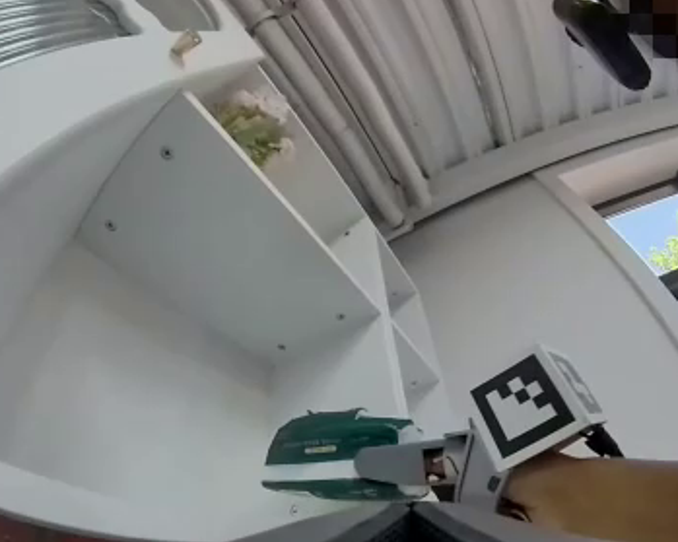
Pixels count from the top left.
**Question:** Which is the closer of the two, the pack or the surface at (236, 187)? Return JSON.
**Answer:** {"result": "pack"}

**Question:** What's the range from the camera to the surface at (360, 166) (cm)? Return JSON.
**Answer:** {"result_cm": 131.1}

